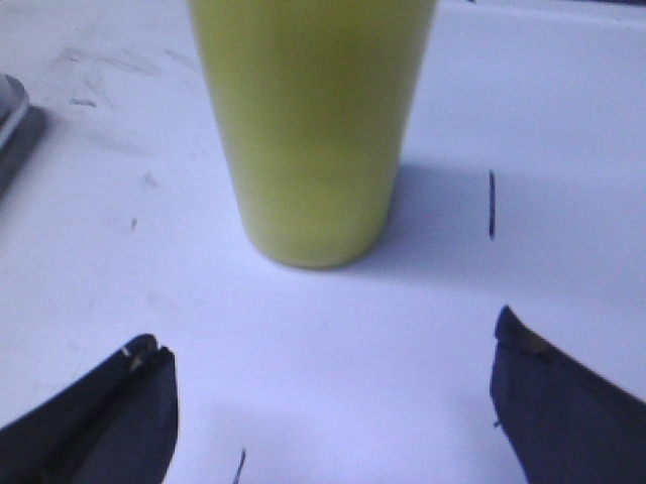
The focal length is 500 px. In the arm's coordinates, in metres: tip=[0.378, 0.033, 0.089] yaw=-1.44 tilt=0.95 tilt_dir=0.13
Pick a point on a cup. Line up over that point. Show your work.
Cup: pixel (313, 78)
Where the gripper would land: (335, 435)
Error right in the image ≈ -0.002 m
Error up in the image ≈ 0.058 m
Image right, in the arm's axes = (cos(yaw), sin(yaw)) = (cos(-1.44), sin(-1.44)) = (0.130, -0.991)
Image up, in the arm's axes = (-sin(yaw), cos(yaw)) = (0.991, 0.130)
Move = error right × image right + error up × image up = -0.002 × (0.130, -0.991) + 0.058 × (0.991, 0.130) = (0.057, 0.010) m
New position = tip + move = (0.378, 0.033) + (0.057, 0.010) = (0.435, 0.043) m
Length of the move = √(0.057² + 0.010²) = 0.058 m
Lined up already (within 0.02 m)? 0.058 ≥ 0.02, so no
